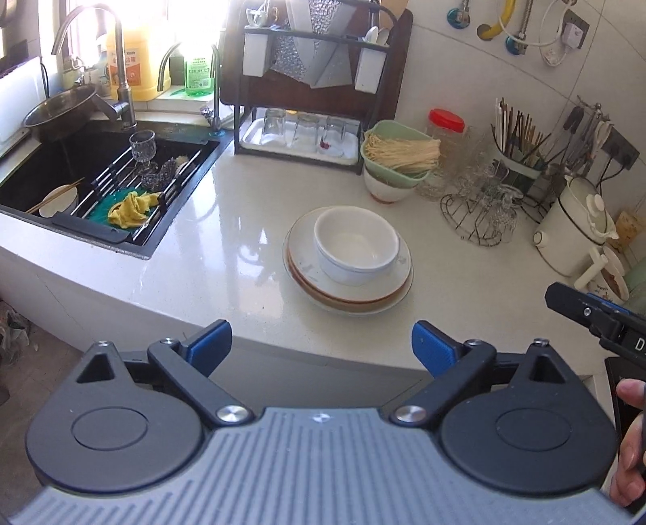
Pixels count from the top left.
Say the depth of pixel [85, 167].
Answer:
73.3 cm
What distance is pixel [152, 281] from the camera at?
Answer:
40.0 cm
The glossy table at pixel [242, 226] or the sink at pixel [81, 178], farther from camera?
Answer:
the sink
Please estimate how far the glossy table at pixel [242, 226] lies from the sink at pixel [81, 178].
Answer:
73.4 cm
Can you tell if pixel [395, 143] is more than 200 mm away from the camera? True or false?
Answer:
true
